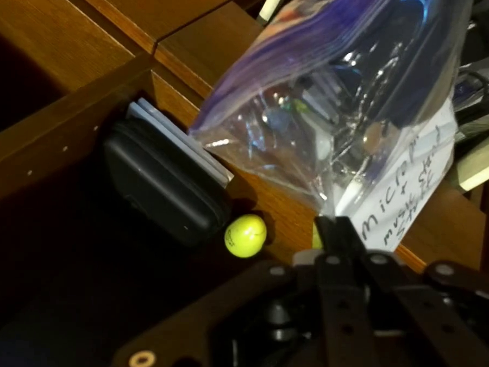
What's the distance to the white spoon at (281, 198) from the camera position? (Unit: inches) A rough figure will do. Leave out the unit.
No white spoon in this image.
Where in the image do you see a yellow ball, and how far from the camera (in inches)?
(245, 235), 14 in
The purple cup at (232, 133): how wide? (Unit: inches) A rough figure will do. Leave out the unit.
Purple cup not found.
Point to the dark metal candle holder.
Dark metal candle holder not found.
